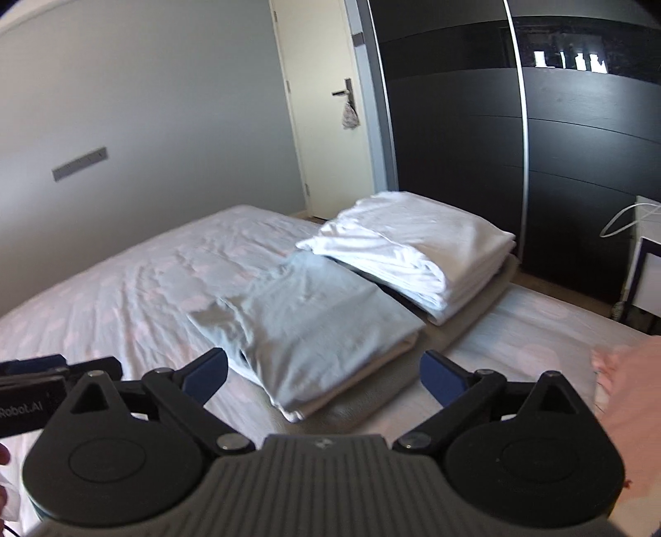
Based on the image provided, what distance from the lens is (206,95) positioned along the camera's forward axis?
1874mm

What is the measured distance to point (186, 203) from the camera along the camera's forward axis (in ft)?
6.68

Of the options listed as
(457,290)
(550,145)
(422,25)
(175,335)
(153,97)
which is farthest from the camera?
(153,97)

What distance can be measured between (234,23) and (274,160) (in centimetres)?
126.8

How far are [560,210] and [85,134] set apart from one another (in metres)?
2.79

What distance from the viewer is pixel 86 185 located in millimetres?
1561

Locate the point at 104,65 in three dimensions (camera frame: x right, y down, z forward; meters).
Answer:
(-1.535, -1.479, 1.343)

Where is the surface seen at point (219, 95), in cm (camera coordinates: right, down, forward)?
(-78.5, -136.5, 193.0)

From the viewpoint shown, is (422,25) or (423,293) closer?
(423,293)

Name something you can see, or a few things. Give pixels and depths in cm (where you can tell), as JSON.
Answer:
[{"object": "pink cloth", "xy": [628, 393]}, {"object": "beige folded cloth", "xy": [463, 318], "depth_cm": 47.5}, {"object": "folded white garment", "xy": [409, 252], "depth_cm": 44.0}, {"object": "folded pale blue garment", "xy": [314, 318], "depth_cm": 41.5}]

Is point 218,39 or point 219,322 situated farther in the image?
point 218,39

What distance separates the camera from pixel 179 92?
175.1 centimetres

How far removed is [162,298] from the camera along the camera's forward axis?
733mm

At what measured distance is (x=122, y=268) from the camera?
3.369 feet

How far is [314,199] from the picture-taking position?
2564mm

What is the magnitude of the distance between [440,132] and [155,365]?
1621mm

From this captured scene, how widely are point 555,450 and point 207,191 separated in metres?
2.36

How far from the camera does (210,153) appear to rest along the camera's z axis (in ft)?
6.67
